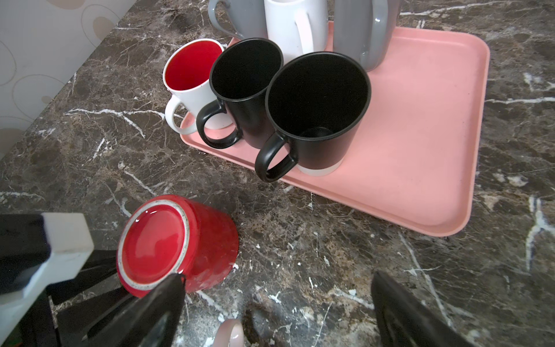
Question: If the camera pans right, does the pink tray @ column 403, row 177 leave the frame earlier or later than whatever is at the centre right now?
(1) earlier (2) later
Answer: 2

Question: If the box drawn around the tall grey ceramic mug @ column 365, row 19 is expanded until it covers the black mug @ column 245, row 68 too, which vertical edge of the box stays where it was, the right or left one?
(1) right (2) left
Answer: 1

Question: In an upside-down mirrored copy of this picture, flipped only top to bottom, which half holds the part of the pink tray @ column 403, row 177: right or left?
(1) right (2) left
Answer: 1

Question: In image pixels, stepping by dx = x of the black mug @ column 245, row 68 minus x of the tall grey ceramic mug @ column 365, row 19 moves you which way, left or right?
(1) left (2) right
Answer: 1

